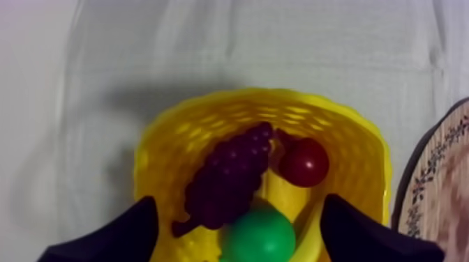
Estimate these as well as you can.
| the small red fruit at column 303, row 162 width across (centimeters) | 5 |
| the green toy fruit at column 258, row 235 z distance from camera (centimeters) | 24 |
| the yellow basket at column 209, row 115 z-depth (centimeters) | 22 |
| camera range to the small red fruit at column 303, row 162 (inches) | 10 |
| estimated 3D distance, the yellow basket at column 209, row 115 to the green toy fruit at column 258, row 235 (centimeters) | 12 |
